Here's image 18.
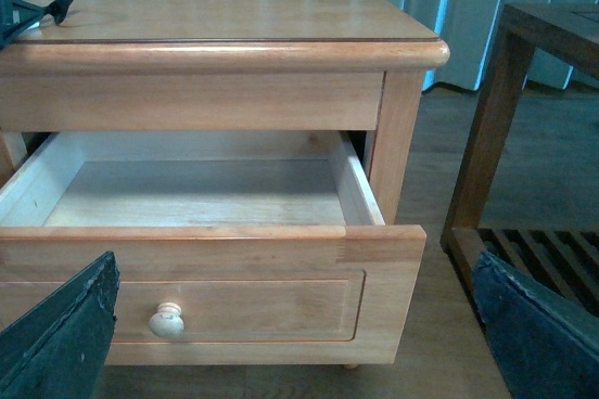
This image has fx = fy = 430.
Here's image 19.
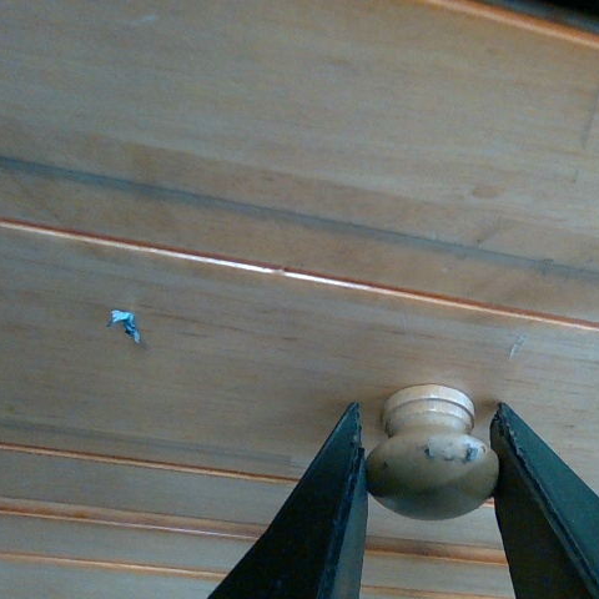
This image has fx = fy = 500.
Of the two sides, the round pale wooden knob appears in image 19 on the right.
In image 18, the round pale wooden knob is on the left.
